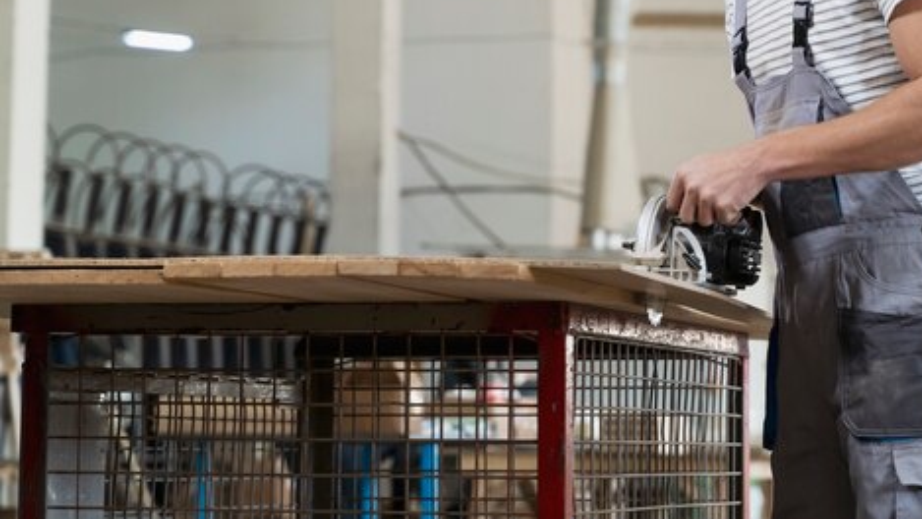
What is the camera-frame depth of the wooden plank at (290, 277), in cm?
246.1
